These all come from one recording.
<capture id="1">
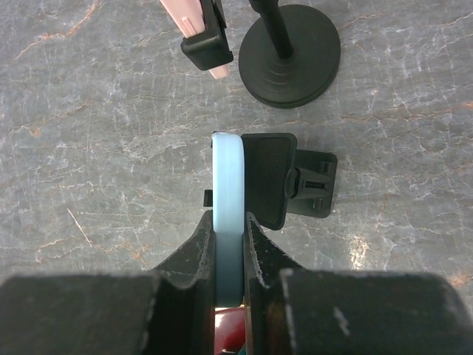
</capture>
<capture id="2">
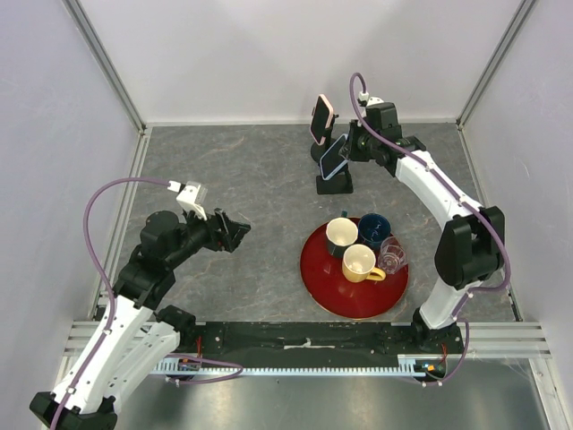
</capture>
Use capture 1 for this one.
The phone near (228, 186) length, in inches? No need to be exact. 3 in
